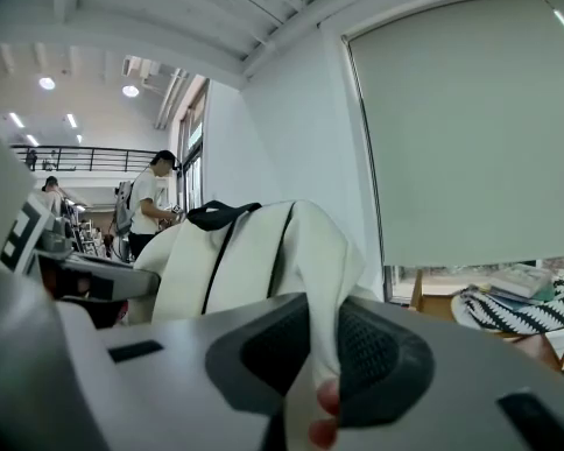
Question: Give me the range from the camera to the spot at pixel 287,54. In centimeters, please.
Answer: 120.8 cm

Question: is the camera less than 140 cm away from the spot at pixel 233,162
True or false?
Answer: false

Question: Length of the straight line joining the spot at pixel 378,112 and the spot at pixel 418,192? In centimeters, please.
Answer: 60.9 cm

